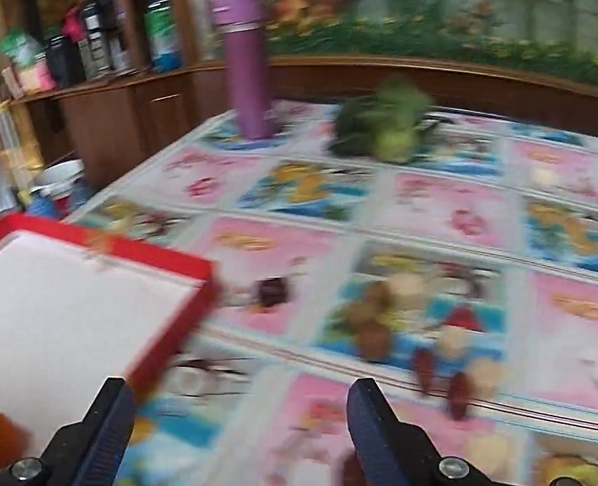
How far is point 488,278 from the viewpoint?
0.303 meters

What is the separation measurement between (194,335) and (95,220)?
0.212 m

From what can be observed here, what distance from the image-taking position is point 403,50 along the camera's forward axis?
1.254 metres

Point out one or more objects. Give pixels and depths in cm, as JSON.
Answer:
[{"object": "bench", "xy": [587, 319], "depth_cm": 25.7}, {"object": "dark red date", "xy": [353, 480], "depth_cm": 18.1}]

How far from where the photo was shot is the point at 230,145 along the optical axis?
577mm

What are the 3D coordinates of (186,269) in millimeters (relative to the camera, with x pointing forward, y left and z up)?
(305, 84, -19)

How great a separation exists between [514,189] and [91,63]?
1.768m

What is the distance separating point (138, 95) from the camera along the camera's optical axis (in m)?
1.414

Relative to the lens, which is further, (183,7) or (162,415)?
(183,7)

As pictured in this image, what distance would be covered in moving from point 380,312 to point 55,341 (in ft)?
0.736

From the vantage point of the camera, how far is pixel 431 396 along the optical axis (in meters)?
0.220

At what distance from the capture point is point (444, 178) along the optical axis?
1.472 ft

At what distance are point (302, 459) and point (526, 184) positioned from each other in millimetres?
399

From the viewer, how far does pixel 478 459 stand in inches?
7.20

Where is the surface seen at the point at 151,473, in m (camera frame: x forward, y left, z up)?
(0.184, 0.073, -0.119)

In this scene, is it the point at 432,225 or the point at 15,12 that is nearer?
the point at 432,225

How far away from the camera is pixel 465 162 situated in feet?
1.597

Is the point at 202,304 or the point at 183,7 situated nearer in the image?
the point at 202,304
